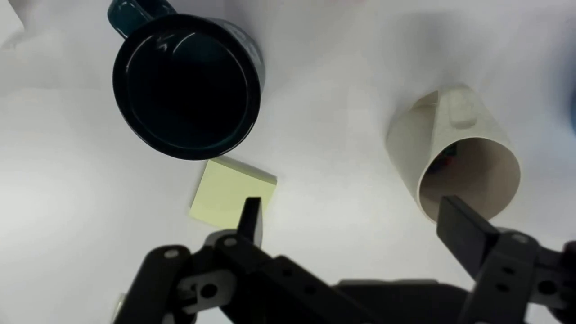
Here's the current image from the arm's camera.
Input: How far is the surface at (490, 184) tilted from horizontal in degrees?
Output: Approx. 90 degrees
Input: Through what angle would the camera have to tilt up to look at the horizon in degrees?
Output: Approx. 63 degrees
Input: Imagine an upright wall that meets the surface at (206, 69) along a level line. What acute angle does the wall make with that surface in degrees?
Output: Approx. 85 degrees
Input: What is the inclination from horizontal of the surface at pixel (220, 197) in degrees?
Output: Approx. 1 degree
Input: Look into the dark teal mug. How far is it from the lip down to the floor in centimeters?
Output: Approx. 8.9cm
